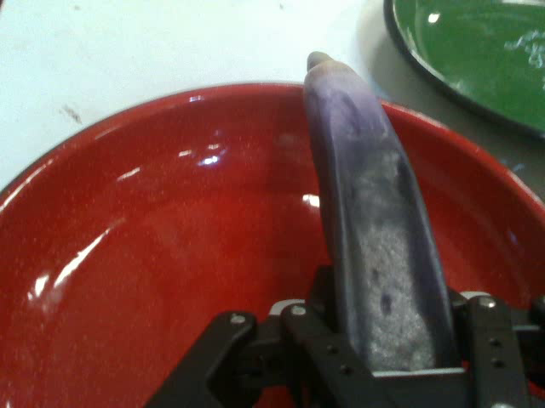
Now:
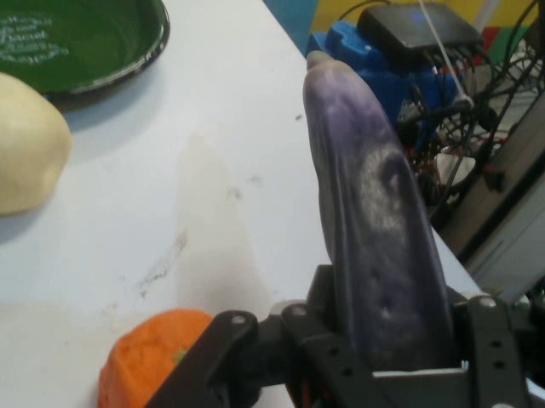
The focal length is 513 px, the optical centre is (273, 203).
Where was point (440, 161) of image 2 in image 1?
out of view
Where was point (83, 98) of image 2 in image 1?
out of view
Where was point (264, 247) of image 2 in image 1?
out of view
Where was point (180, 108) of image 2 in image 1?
out of view
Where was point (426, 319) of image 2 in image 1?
moved
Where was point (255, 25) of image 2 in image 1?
out of view
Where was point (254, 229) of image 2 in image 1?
out of view
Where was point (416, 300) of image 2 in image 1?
moved
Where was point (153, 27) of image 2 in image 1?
out of view
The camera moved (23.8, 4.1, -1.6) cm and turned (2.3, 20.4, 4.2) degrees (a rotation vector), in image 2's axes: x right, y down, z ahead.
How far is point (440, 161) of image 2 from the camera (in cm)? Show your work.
Match in image 1: out of view, so can't triangulate
Estimated depth ≈ 74.0 cm
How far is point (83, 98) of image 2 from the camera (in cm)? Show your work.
Match in image 1: out of view, so can't triangulate
Estimated depth ≈ 33.4 cm
